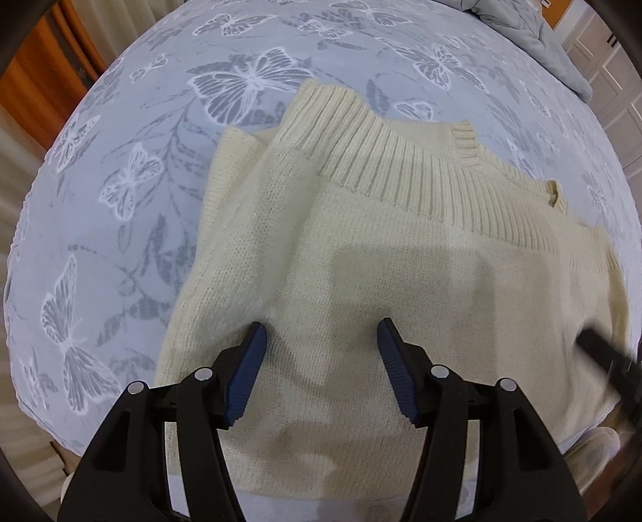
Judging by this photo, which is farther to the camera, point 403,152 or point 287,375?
point 403,152

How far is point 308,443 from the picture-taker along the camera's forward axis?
0.335 feet

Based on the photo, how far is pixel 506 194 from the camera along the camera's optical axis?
0.514 ft

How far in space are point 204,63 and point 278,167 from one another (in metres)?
0.231

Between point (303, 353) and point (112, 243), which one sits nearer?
point (303, 353)

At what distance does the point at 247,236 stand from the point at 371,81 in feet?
0.702

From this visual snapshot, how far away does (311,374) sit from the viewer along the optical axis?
11.4 cm

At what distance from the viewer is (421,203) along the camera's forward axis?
140mm

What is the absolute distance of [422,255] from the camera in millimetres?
132

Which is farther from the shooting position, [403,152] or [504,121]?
[504,121]

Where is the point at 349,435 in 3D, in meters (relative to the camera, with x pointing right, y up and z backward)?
(0.015, -0.088, -0.103)

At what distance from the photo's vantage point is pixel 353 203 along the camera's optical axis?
0.136 m

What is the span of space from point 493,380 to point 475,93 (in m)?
0.331

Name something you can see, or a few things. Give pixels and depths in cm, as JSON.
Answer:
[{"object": "cream knit sweater", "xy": [401, 289], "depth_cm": 12.8}, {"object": "bed cover", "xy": [120, 200], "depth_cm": 15.0}]

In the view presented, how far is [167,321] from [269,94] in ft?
0.664

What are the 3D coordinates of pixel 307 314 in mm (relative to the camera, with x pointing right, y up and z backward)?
(-6, -26, -122)

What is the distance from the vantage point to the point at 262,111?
7.00 inches

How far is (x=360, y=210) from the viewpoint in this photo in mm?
136
